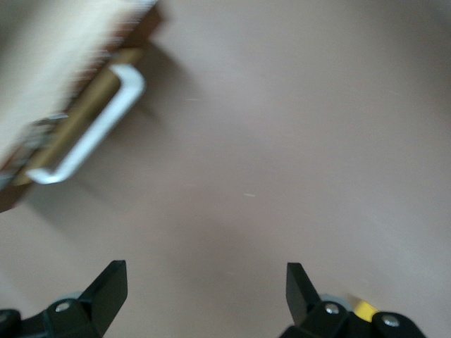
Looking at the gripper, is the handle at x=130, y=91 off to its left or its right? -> left
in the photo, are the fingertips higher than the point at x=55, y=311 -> Yes
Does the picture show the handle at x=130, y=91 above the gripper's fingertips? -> Yes
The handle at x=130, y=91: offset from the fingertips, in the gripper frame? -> Left by 4.0 inches, up by 5.2 inches and forward by 6.7 inches
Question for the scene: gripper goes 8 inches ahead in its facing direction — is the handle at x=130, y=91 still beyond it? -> No
